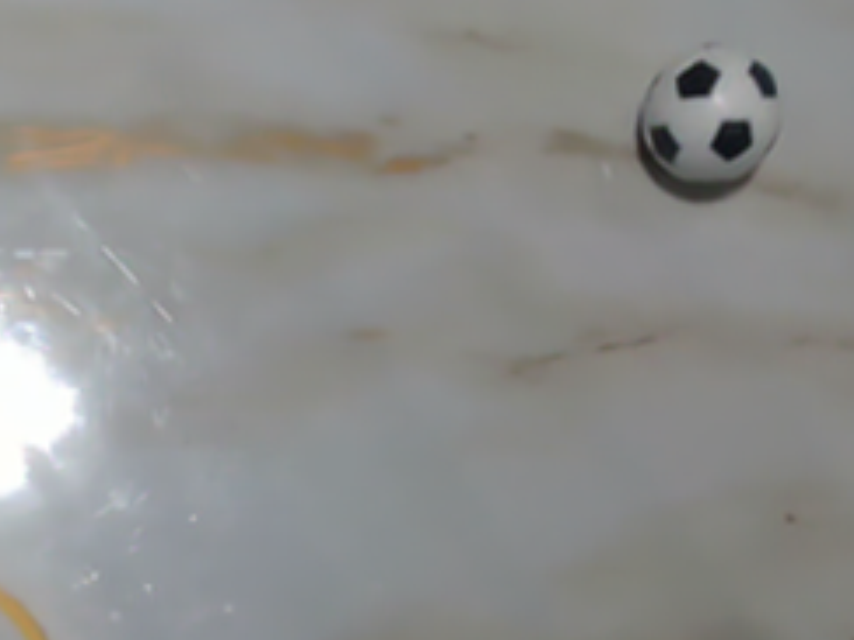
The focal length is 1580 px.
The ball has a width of 33 mm.
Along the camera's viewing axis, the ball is 407 mm out.
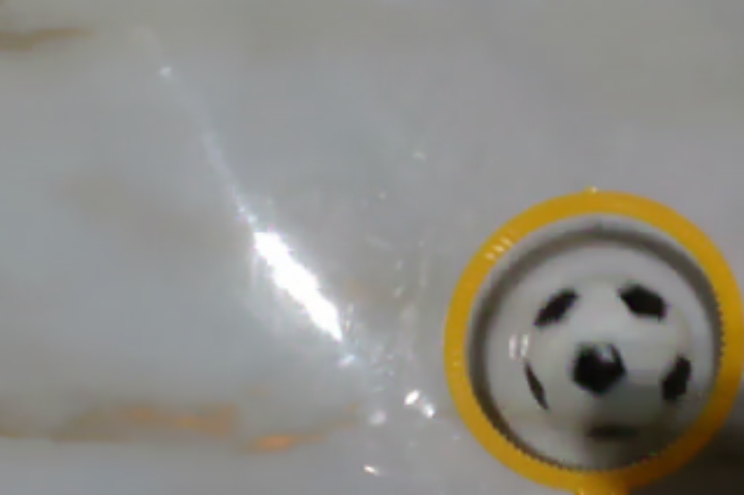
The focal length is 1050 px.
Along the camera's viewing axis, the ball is 239 mm out.
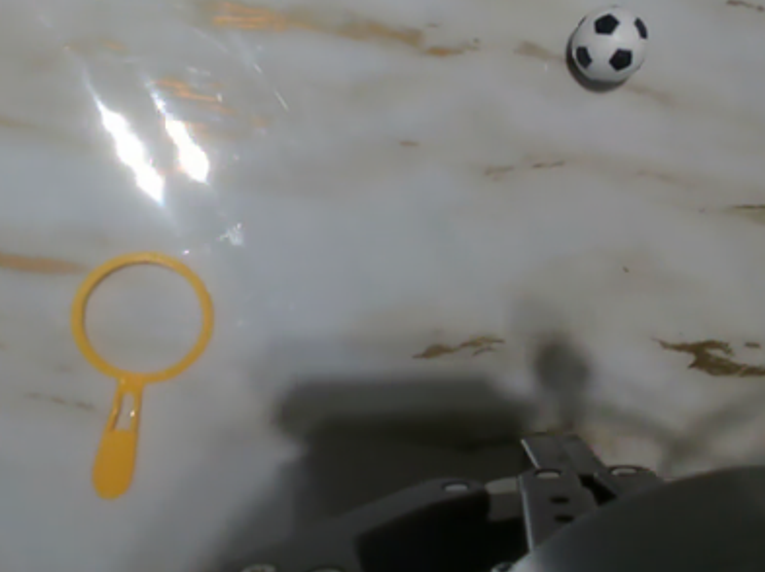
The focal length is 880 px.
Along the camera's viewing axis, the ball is 409 mm out.
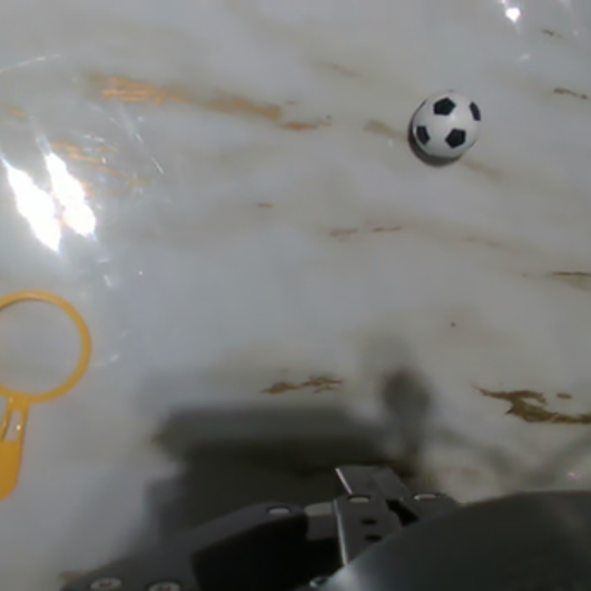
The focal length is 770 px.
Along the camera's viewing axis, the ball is 404 mm out.
